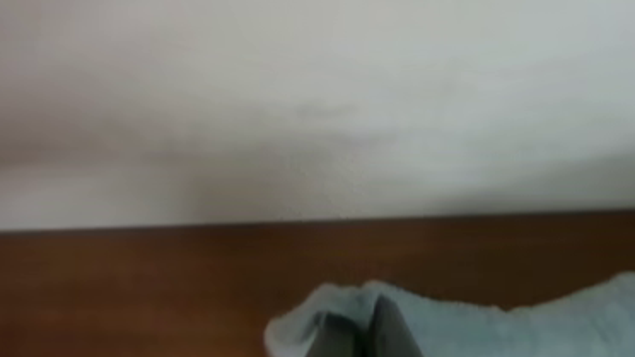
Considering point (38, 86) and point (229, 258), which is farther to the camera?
point (229, 258)

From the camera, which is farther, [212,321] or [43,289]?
[43,289]

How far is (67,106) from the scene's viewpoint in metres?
0.35

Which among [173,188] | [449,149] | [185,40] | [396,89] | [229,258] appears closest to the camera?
[185,40]

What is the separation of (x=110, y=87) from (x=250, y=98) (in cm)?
8.1

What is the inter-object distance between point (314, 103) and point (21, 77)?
6.59 inches

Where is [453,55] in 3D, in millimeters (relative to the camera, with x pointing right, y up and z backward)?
(74, 67, -294)

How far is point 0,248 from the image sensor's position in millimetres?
526

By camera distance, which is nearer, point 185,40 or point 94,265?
point 185,40

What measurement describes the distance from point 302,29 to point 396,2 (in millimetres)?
51

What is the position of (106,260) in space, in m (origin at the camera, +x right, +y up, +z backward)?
(-0.182, -0.070, -0.507)

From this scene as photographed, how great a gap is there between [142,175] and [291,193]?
4.46 inches

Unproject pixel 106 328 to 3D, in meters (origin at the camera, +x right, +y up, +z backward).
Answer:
(-0.170, -0.121, -0.479)

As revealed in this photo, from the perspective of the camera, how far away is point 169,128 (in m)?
0.37

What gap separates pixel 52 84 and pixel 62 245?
23.0 cm

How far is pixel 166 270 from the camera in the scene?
496mm

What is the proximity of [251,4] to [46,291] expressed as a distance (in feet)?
1.16

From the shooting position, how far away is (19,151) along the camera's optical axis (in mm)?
404

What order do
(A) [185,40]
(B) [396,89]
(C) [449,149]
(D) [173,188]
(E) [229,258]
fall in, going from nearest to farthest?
(A) [185,40] < (B) [396,89] < (C) [449,149] < (D) [173,188] < (E) [229,258]

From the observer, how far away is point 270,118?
356 mm

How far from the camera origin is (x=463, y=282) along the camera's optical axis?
1.501 ft

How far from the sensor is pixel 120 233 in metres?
0.52

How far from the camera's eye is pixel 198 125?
1.204 feet
